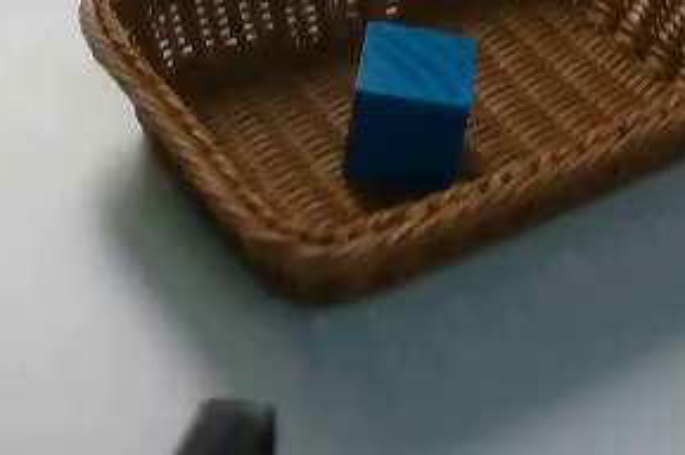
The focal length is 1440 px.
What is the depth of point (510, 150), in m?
0.674
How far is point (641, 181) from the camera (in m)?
0.683
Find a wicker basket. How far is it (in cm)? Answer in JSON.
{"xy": [622, 39], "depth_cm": 74.7}
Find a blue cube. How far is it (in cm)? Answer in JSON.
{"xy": [415, 74], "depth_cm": 61.8}
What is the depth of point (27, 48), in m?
0.704
